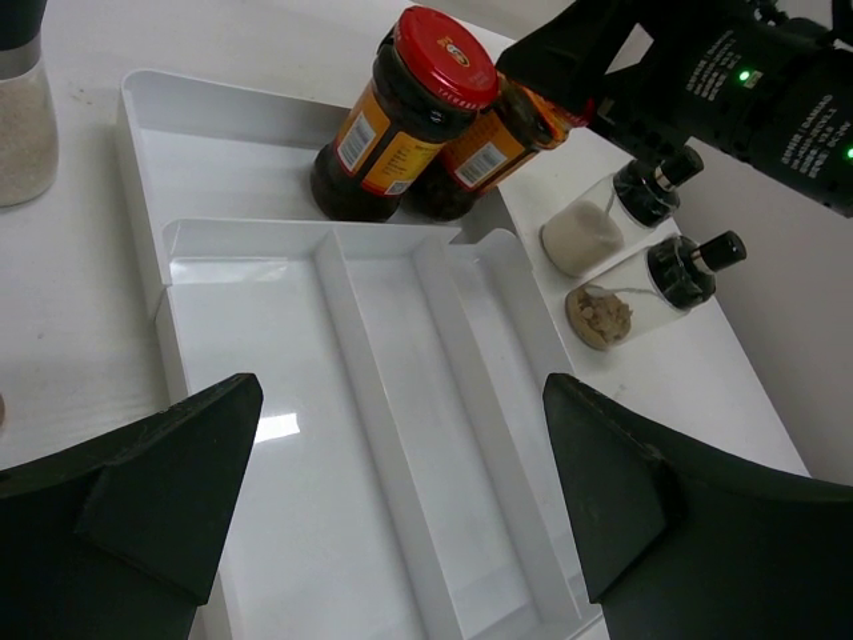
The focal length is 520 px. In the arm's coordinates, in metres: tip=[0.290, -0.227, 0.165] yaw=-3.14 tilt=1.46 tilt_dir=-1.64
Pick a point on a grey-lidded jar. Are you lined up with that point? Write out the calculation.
Grey-lidded jar: at (28, 116)
Where the gripper would land if it went straight down: (244, 496)
Error right in the image: about -0.137 m
Error up in the image: about 0.133 m
Image right, in the arm's axes = (cos(yaw), sin(yaw)) = (cos(-3.14), sin(-3.14)) = (-1.000, -0.002)
Image up, in the arm's axes = (-sin(yaw), cos(yaw)) = (0.002, -1.000)
Move = error right * image right + error up * image up = -0.137 * (-1.000, -0.002) + 0.133 * (0.002, -1.000) = (0.137, -0.133) m
Target = tip + move = (0.290, -0.227) + (0.137, -0.133) = (0.427, -0.360) m
Length of the move = sqrt(0.137^2 + (-0.133)^2) = 0.191 m
Lined up (within 0.02 m)? 0.191 >= 0.02, so no
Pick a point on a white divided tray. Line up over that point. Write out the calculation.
White divided tray: at (401, 512)
Where the gripper would land if it went straight down: (244, 496)
Error right in the image: about 0.083 m
Error up in the image: about 0.000 m
Image right, in the arm's axes = (cos(yaw), sin(yaw)) = (cos(-3.14), sin(-3.14)) = (-1.000, -0.002)
Image up, in the arm's axes = (-sin(yaw), cos(yaw)) = (0.002, -1.000)
Move = error right * image right + error up * image up = 0.083 * (-1.000, -0.002) + 0.000 * (0.002, -1.000) = (-0.083, 0.000) m
Target = tip + move = (0.290, -0.227) + (-0.083, 0.000) = (0.207, -0.227) m
Length of the move = sqrt((-0.083)^2 + 0.000^2) = 0.083 m
Lined up before moving (within 0.02 m)? 0.083 >= 0.02, so no
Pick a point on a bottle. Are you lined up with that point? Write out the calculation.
Bottle: at (623, 207)
Where the gripper would land if it went straight down: (244, 496)
Error right in the image: about 0.245 m
Error up in the image: about 0.251 m
Image right, in the arm's axes = (cos(yaw), sin(yaw)) = (cos(-3.14), sin(-3.14)) = (-1.000, -0.002)
Image up, in the arm's axes = (-sin(yaw), cos(yaw)) = (0.002, -1.000)
Move = error right * image right + error up * image up = 0.245 * (-1.000, -0.002) + 0.251 * (0.002, -1.000) = (-0.244, -0.251) m
Target = tip + move = (0.290, -0.227) + (-0.244, -0.251) = (0.046, -0.478) m
Length of the move = sqrt((-0.244)^2 + (-0.251)^2) = 0.350 m
Lined up (within 0.02 m)? 0.350 >= 0.02, so no
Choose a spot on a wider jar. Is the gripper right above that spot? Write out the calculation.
Wider jar: at (424, 96)
Where the gripper would land if it went straight down: (244, 496)
Error right in the image: about 0.023 m
Error up in the image: about 0.183 m
Image right, in the arm's axes = (cos(yaw), sin(yaw)) = (cos(-3.14), sin(-3.14)) = (-1.000, -0.002)
Image up, in the arm's axes = (-sin(yaw), cos(yaw)) = (0.002, -1.000)
Move = error right * image right + error up * image up = 0.023 * (-1.000, -0.002) + 0.183 * (0.002, -1.000) = (-0.023, -0.183) m
Target = tip + move = (0.290, -0.227) + (-0.023, -0.183) = (0.267, -0.410) m
Length of the move = sqrt((-0.023)^2 + (-0.183)^2) = 0.184 m
Lined up (within 0.02 m)? 0.184 >= 0.02, so no
